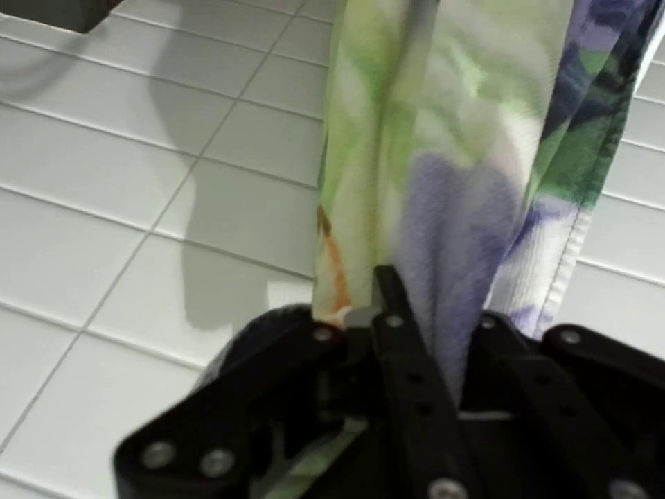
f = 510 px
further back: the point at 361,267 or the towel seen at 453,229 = The point at 361,267.
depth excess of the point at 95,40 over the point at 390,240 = 27.4 cm.
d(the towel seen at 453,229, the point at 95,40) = 40.8 cm.
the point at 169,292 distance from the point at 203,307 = 2.2 cm.
